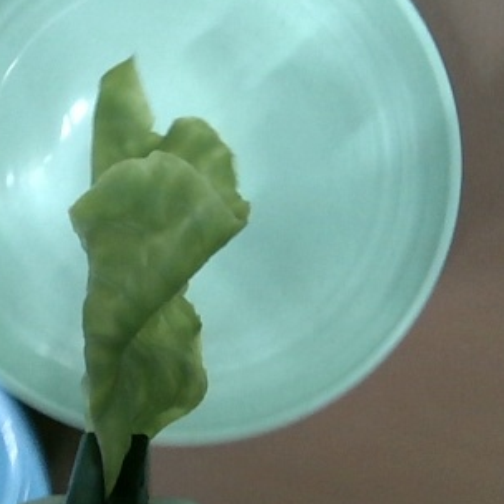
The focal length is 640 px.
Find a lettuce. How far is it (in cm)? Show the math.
Pixel: (163, 204)
Edges: (101, 454), (181, 118)
Apparent span = √((181 - 101)² + (454 - 118)²) = 345 px
Physical span ≈ 7.9 cm
Distance = focal length × physical span / apparent span = 640 × 7.9 / 345 = 14.7 cm
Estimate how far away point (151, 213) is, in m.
0.137
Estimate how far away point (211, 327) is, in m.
0.248
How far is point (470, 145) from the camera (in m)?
0.222
